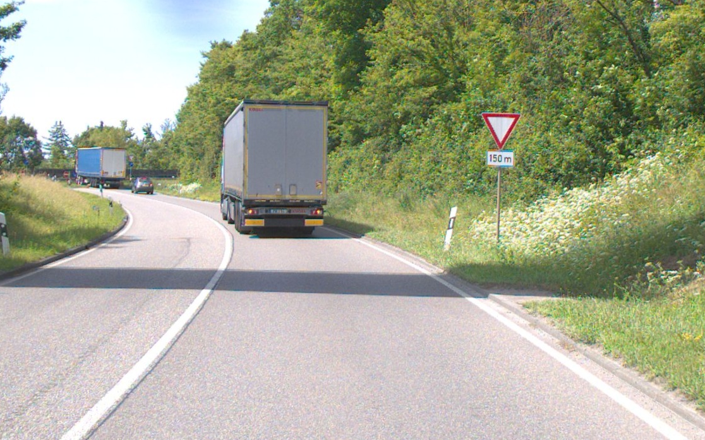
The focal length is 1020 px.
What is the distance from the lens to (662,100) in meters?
23.1

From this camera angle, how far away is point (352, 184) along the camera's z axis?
53628 mm

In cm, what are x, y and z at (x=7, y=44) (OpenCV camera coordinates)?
(-1012, -491, 3003)

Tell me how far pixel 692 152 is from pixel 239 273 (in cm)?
921

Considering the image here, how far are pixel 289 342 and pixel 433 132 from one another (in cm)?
3234

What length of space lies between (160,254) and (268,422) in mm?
17796

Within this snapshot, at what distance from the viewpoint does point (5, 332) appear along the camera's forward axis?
11.3m

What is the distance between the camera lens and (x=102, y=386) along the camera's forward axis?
8106 millimetres

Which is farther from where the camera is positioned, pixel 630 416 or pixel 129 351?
pixel 129 351

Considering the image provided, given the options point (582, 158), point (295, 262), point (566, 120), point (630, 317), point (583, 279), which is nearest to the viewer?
point (630, 317)

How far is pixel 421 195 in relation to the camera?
39.0 m

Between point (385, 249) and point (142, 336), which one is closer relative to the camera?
point (142, 336)

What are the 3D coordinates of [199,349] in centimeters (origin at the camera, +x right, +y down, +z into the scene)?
(-146, 118, 982)

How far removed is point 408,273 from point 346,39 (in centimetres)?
4178

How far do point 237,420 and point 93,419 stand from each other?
37.7 inches

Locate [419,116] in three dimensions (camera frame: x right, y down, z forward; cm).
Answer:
(307, -454, 4666)

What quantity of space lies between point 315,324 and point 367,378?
3.32 meters

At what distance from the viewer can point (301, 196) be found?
30.2m

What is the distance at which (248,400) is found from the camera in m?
7.49

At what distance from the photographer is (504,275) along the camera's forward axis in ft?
51.6

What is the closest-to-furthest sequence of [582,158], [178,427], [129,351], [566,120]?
[178,427]
[129,351]
[582,158]
[566,120]

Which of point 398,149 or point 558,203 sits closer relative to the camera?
point 558,203

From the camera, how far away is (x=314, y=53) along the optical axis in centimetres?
6776
